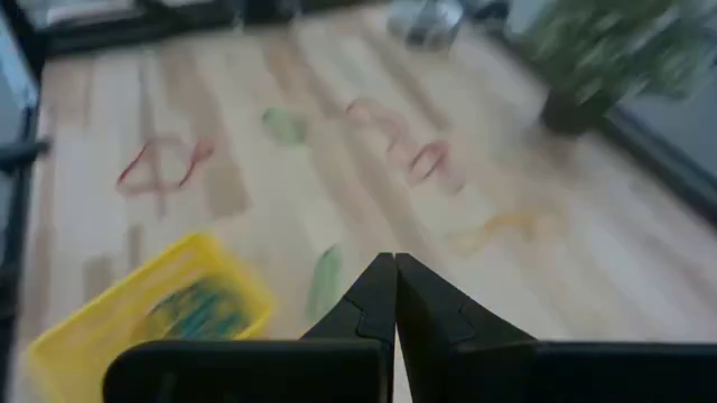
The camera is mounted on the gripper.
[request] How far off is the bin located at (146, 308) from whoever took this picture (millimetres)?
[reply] 328 millimetres.
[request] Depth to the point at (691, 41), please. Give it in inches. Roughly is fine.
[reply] 14 inches.
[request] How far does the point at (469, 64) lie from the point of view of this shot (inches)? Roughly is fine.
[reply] 24 inches.
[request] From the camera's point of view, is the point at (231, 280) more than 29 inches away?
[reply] No.
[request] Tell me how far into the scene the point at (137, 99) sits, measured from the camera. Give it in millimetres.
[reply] 522 millimetres.
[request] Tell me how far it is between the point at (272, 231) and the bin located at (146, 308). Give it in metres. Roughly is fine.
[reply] 0.14 metres.
